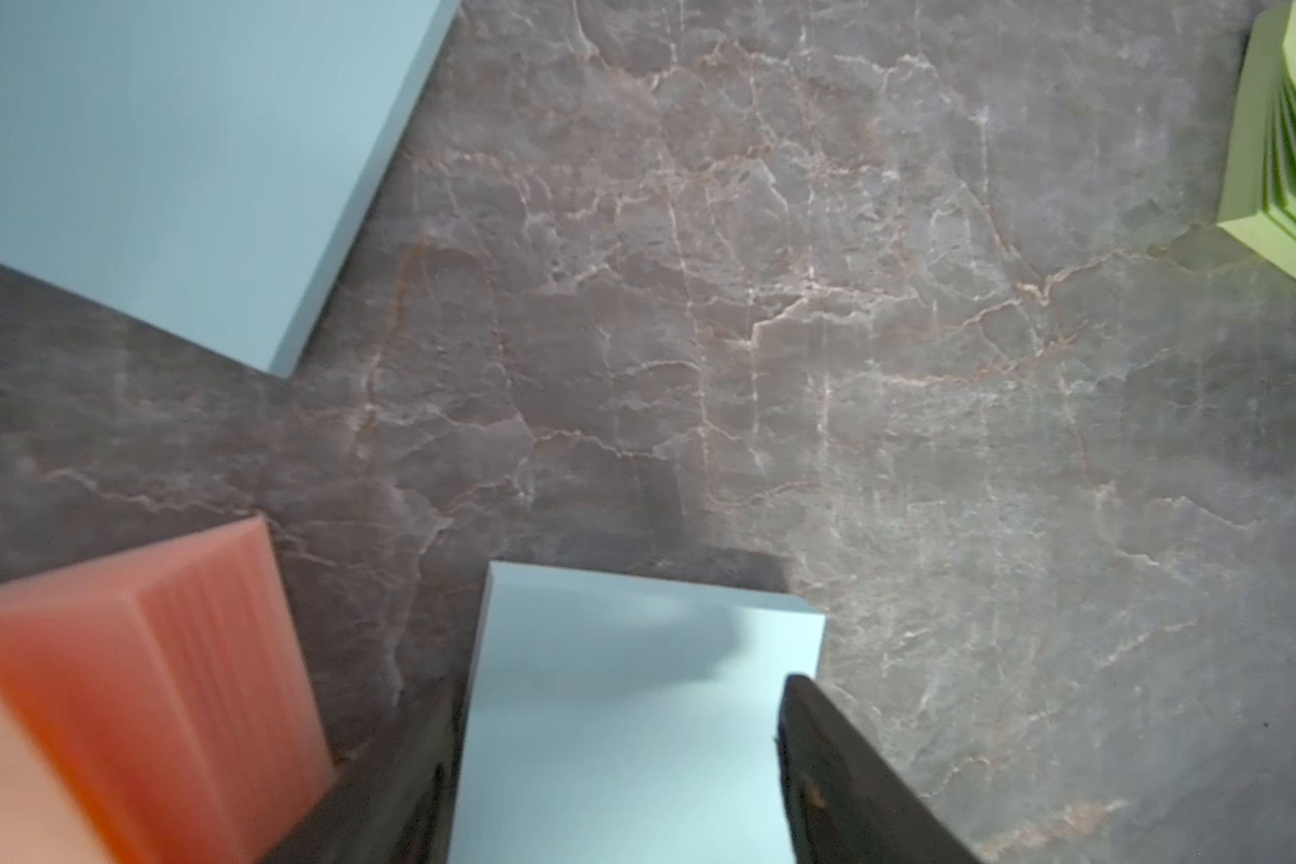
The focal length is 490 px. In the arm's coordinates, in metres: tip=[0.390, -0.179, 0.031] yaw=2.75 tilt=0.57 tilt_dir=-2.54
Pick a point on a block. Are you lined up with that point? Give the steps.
Block: pixel (627, 674)
Going straight down, the gripper lands at: (604, 699)
Offset right in the picture ≈ 0.005 m
Offset up in the picture ≈ 0.004 m
Picture right, in the arm's axes = (cos(yaw), sin(yaw)) = (cos(2.75), sin(2.75)) = (-0.924, 0.382)
Picture up, in the arm's axes = (-sin(yaw), cos(yaw)) = (-0.382, -0.924)
Move = offset right × picture right + offset up × picture up = 0.005 × (-0.924, 0.382) + 0.004 × (-0.382, -0.924) = (-0.006, -0.002) m
Goal = tip + move = (0.390, -0.179) + (-0.006, -0.002) = (0.384, -0.181) m
Distance to move = √((-0.006)² + (-0.002)²) = 0.006 m
Lined up (within 0.02 m)? 0.006 < 0.02, so yes
